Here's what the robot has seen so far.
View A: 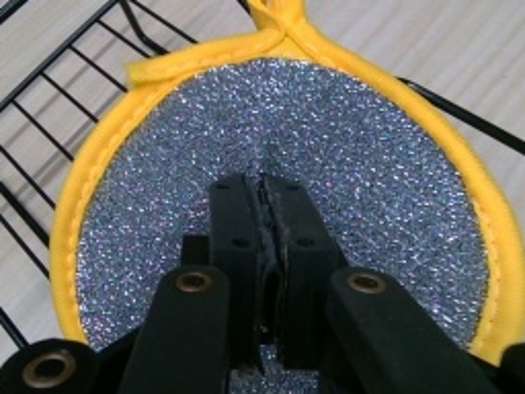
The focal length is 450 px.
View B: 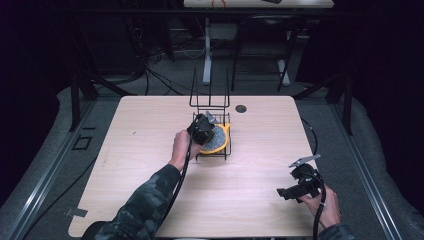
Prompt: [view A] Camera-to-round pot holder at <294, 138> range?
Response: Around 11.9 cm.

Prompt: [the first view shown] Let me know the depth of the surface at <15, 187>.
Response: Around 20.8 cm.

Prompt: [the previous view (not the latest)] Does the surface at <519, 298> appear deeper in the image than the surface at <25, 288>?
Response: No.

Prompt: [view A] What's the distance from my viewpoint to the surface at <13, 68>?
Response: Around 23.6 cm.

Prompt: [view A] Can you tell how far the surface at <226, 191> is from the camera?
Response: Around 10.3 cm.

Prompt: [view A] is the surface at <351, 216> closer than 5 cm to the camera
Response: No.

